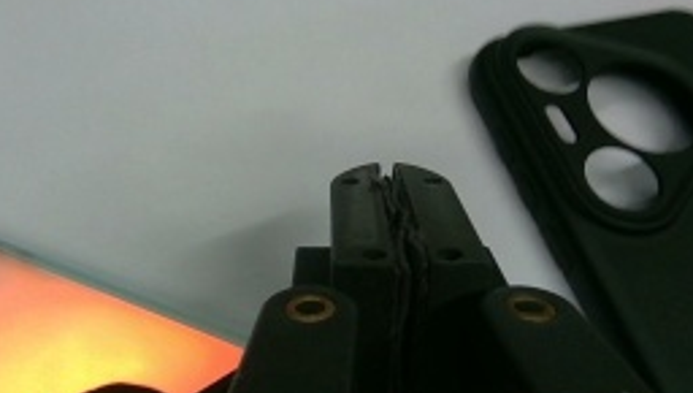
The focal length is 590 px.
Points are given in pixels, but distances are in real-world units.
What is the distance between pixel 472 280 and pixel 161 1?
133 mm

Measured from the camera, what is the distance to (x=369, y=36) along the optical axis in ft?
0.551

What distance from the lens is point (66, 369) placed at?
0.113m

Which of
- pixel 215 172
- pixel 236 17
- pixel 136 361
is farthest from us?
pixel 236 17

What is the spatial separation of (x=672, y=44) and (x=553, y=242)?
72 mm

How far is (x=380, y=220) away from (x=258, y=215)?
0.182ft

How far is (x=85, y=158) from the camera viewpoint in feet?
0.455

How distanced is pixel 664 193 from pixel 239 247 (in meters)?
0.097

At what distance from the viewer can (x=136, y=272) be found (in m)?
0.126

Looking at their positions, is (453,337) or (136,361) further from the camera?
(136,361)

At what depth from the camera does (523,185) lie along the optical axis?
0.467 feet

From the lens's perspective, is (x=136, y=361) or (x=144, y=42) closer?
(x=136, y=361)

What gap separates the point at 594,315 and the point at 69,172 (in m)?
0.123

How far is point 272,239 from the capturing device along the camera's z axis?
13.3 centimetres

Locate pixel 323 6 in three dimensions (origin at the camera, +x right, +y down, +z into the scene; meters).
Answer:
(-0.007, -0.056, 0.172)

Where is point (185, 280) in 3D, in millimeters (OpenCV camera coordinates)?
(-35, 18, 126)

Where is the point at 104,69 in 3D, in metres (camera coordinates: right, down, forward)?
(-0.064, -0.034, 0.153)

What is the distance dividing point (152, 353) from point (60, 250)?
0.106ft

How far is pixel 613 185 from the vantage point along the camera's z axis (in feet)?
0.455

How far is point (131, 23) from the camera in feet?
0.533

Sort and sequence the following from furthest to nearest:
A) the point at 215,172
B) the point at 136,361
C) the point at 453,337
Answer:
the point at 215,172, the point at 136,361, the point at 453,337

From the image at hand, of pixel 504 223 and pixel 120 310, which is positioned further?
pixel 504 223

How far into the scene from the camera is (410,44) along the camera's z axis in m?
0.168
